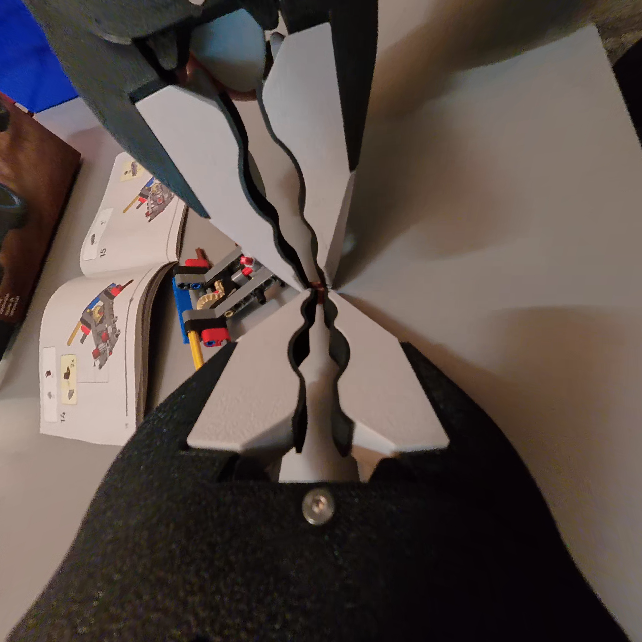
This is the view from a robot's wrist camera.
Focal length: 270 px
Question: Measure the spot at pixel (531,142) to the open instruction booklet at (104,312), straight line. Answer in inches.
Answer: Approx. 11.1 inches

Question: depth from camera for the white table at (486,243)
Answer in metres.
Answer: Approx. 0.142 metres

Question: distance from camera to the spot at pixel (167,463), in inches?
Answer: Approx. 2.4 inches

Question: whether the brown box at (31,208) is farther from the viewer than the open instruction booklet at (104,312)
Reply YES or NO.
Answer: YES

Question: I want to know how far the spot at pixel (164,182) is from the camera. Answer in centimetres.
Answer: Approx. 10.1 centimetres

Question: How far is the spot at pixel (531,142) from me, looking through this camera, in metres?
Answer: Approx. 0.149 metres

